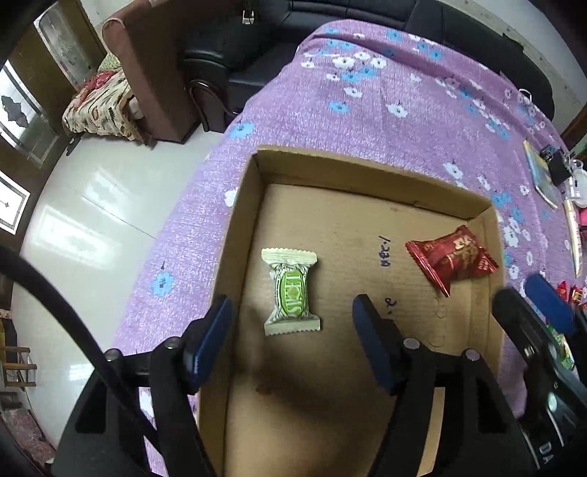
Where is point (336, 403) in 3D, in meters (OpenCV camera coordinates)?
(0.031, 0.111, 0.124)

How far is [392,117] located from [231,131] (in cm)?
17.0

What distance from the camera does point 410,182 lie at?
5.56 inches

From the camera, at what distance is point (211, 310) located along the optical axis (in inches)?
3.87

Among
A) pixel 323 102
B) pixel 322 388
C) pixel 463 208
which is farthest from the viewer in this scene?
pixel 323 102

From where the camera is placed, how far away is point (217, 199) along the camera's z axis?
0.553ft

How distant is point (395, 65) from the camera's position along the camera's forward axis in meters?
0.201

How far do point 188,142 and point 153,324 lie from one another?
51.14 inches

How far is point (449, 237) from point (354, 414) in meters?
0.143

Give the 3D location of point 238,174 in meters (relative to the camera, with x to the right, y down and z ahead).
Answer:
(-0.043, -0.055, 0.174)

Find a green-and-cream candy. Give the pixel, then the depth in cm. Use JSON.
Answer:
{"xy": [292, 292], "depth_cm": 12.8}

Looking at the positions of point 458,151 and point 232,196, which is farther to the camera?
point 458,151

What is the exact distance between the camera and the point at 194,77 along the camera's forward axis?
79.1 centimetres

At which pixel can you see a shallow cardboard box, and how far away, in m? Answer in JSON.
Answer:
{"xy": [367, 173], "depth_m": 0.143}

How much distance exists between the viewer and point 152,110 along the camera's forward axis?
2.786ft

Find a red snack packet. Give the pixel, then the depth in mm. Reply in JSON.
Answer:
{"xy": [451, 259], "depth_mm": 125}

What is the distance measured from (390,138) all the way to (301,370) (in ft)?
0.706

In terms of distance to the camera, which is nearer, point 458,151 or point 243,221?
point 243,221

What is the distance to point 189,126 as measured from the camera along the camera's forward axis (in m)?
1.083

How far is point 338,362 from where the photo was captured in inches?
5.24
